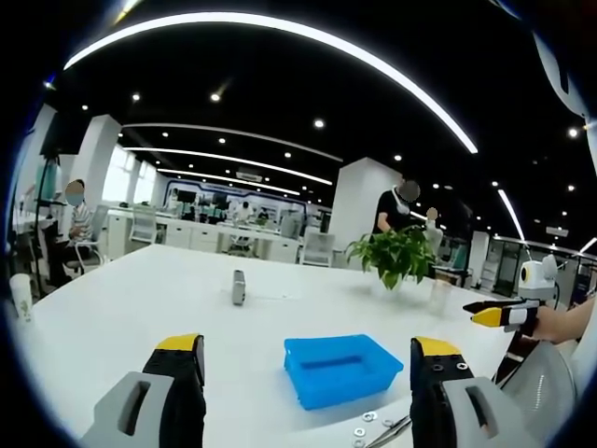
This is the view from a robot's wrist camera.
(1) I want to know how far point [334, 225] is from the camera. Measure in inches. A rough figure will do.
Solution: It's 154 inches away.
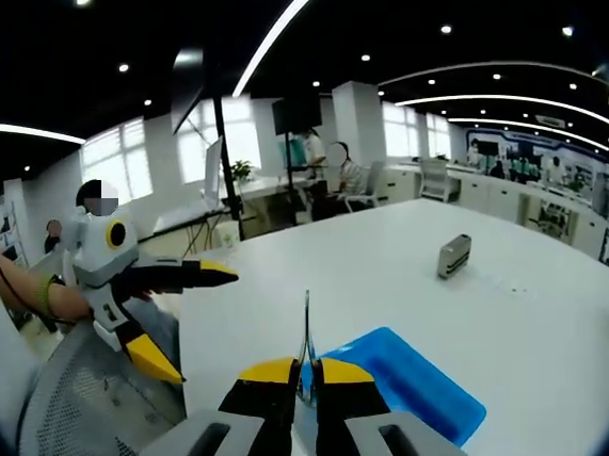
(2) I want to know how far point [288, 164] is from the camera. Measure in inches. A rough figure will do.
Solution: It's 73 inches away.
